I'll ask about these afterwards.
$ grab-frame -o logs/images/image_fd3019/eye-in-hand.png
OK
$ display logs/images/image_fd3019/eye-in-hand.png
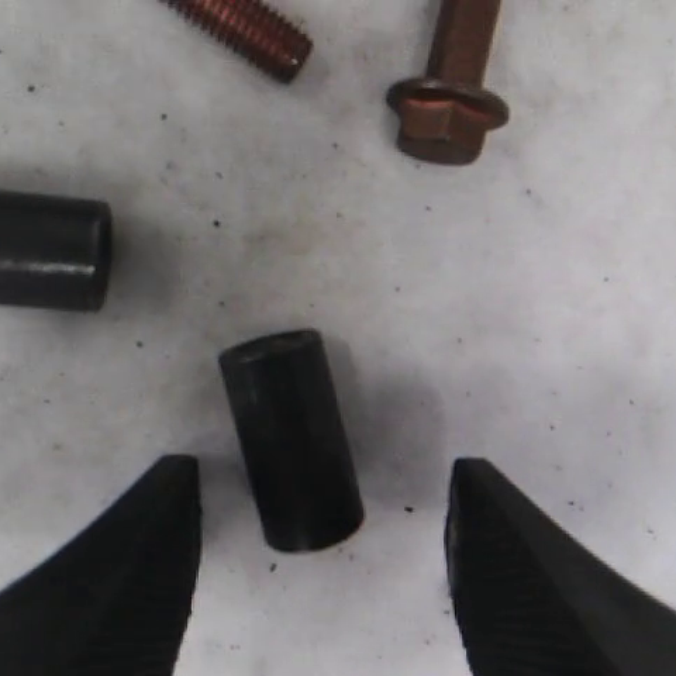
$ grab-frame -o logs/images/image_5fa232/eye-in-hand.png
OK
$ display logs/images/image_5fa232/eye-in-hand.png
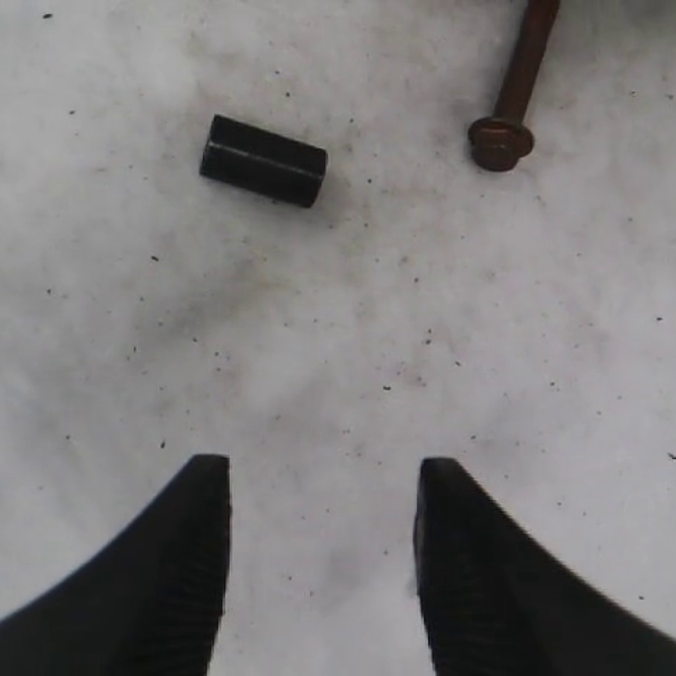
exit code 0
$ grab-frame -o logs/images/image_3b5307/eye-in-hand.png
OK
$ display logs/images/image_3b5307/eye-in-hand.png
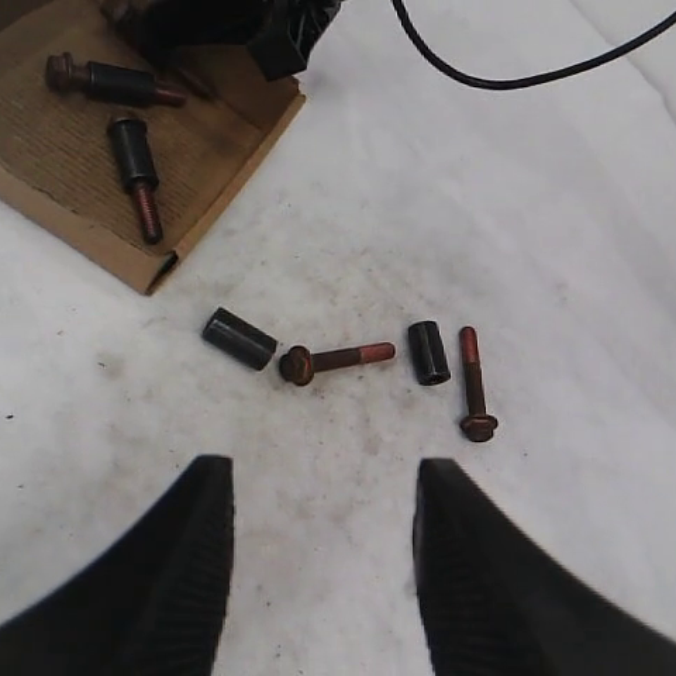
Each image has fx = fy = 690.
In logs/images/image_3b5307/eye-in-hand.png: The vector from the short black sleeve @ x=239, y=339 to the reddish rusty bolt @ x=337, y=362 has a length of fifty-seven millimetres.
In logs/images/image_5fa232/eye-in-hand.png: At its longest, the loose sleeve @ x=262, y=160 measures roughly thirty-three millimetres.
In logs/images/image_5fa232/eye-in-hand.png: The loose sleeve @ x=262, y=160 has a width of seventeen millimetres.
